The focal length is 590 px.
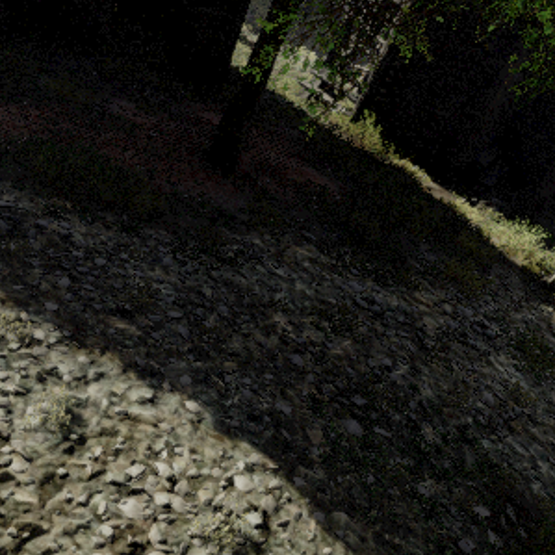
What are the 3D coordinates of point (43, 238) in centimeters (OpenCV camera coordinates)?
(-264, -39, 680)

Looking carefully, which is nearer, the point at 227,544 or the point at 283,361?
the point at 227,544

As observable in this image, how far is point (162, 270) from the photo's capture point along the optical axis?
7268mm

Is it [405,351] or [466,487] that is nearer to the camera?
[466,487]

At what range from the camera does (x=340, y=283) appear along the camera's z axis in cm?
901

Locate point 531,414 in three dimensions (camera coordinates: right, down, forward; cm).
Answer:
(349, 193, 806)

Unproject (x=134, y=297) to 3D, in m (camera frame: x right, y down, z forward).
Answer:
(-1.57, 0.26, 6.52)

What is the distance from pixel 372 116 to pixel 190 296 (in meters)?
10.7

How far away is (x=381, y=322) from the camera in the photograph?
8539 mm

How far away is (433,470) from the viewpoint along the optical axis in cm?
610

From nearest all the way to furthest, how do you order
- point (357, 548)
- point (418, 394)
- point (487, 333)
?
point (357, 548) < point (418, 394) < point (487, 333)

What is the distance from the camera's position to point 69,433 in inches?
180

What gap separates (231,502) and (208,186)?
6.29 metres

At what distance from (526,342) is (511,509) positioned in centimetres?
451

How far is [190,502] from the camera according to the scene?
4477mm

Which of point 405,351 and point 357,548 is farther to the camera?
point 405,351

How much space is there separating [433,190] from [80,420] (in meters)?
12.2

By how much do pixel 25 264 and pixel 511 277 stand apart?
31.5ft

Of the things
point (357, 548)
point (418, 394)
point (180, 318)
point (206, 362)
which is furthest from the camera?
point (418, 394)

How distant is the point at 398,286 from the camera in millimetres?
9780

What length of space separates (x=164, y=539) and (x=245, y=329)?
3169 millimetres

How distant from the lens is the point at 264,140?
1321 centimetres

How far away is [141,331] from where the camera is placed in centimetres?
609
